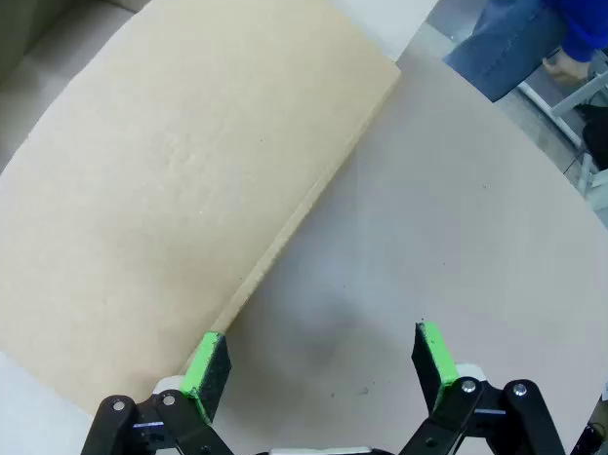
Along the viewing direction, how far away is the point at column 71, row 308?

roughly 124 millimeters

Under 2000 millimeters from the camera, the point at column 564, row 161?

yes

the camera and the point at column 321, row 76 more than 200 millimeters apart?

no

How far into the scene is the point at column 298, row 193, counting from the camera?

roughly 161 millimeters

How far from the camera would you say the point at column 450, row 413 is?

roughly 81 millimeters

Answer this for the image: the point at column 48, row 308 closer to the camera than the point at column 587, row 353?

yes

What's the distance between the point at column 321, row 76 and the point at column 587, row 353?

roughly 395 millimeters

